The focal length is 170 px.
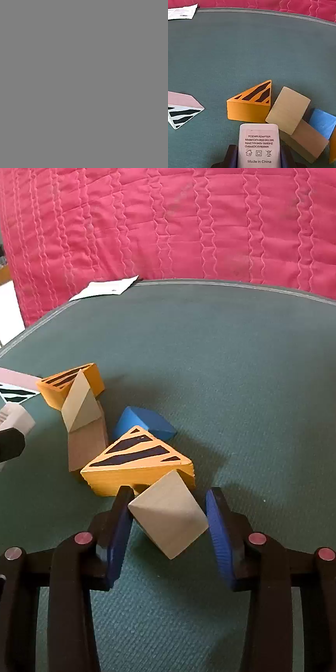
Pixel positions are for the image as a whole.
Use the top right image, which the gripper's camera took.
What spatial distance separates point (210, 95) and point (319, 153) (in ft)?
0.454

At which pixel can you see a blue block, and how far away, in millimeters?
(323,122), 166 millimeters

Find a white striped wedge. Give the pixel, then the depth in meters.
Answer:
(177, 107), 0.148 meters

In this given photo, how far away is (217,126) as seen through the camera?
169mm

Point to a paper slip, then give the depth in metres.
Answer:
(171, 13), 0.421 metres

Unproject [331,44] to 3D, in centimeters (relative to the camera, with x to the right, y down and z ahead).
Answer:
(18.3, -9.6, 35.9)

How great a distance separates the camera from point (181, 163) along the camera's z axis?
13.3 cm

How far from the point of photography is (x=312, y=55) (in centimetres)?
30.4

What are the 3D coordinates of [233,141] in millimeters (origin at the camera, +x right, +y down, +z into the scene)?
(-18, 55, 157)

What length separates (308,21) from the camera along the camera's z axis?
0.463m

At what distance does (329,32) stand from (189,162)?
17.65 inches

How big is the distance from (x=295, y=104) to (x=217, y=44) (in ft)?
0.663

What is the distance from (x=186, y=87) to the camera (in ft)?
0.688

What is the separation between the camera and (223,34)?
13.11 inches

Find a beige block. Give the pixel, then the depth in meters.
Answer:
[288,110], 0.156 meters

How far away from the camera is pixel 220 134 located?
0.162 m

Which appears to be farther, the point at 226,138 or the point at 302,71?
the point at 302,71

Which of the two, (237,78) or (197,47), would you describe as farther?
(197,47)

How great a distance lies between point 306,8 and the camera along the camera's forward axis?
0.496 metres

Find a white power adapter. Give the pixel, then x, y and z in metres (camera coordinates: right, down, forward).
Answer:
(258, 154), at (0.004, 0.046, 0.104)

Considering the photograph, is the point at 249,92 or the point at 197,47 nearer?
the point at 249,92

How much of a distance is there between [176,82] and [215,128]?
9.6 cm
